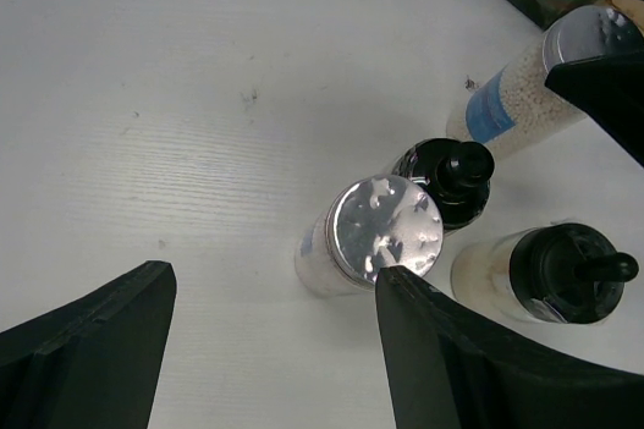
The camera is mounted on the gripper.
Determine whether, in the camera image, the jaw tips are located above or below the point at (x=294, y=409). Above.
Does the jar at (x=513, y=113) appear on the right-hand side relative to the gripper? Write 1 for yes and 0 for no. 1
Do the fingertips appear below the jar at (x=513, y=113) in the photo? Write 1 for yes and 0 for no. 1.
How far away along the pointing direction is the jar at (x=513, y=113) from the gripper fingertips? 6.9 inches.
